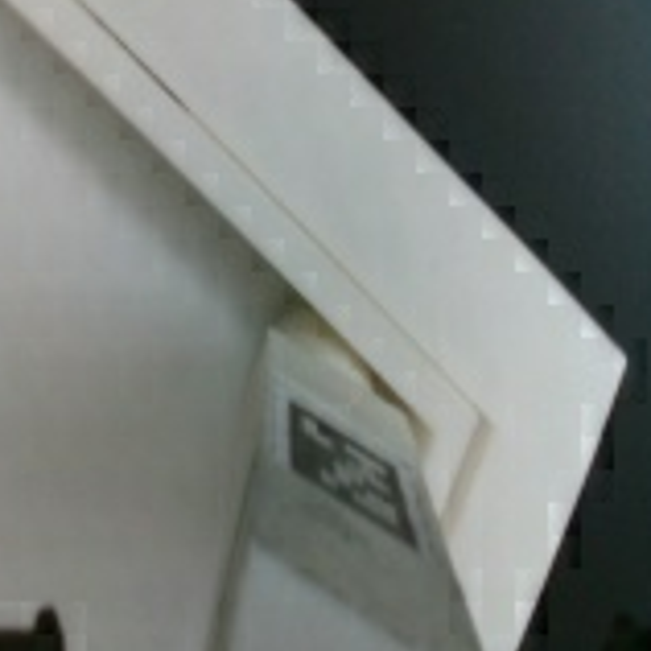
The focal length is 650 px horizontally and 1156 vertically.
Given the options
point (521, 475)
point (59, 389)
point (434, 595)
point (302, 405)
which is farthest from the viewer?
point (59, 389)

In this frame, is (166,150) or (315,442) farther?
(166,150)

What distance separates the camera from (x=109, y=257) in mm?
156

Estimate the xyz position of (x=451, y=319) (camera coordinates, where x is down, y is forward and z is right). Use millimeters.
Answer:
(-1, 133, 25)

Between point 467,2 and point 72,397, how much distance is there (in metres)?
0.11

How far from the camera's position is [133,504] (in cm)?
16.3

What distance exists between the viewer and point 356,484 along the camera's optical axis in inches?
3.99

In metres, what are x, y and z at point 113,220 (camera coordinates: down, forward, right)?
(-0.014, 0.155, -0.051)

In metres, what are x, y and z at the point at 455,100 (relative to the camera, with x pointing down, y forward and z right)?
(-0.030, 0.157, 0.031)

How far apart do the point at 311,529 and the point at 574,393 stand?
0.246 ft

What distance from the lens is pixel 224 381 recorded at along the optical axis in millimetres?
160

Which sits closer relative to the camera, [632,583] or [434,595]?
[434,595]

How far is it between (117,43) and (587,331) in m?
0.10

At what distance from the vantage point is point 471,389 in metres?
0.14

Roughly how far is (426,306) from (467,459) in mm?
21

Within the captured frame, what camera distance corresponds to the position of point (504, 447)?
0.14 meters

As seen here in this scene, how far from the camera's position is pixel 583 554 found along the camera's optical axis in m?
0.17

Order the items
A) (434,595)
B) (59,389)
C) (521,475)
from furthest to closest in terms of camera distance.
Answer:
(59,389), (521,475), (434,595)

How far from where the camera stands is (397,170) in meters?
0.13

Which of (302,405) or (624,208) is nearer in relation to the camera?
(302,405)

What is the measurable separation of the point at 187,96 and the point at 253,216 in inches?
0.72

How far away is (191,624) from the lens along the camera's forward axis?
0.17 meters

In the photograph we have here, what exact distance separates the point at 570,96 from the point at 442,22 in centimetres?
3.2
